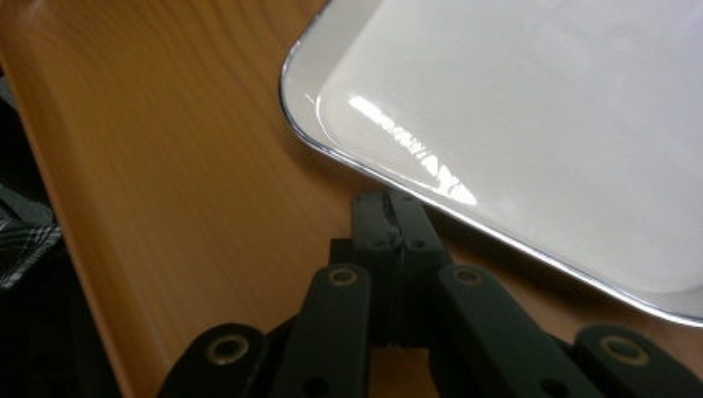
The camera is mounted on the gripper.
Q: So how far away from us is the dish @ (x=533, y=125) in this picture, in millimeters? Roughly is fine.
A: Around 121mm.
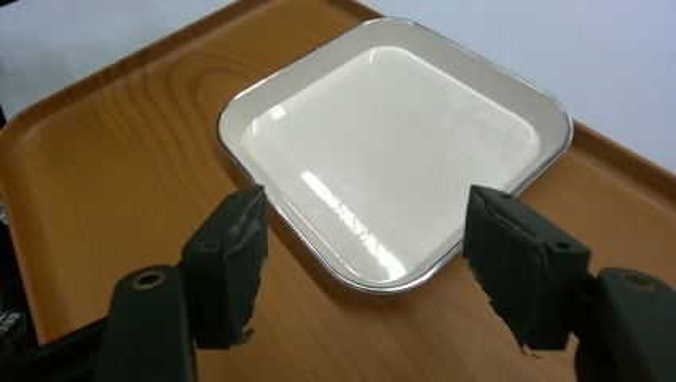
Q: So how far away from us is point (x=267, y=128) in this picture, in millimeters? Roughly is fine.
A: Around 213mm.
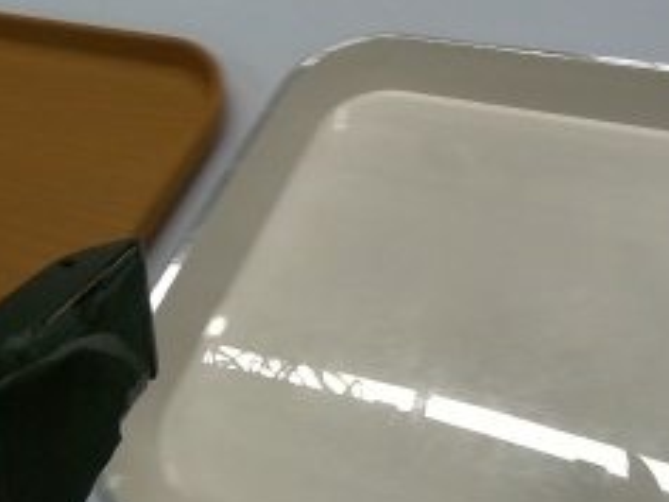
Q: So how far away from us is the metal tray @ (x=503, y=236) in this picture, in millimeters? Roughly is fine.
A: Around 165mm.
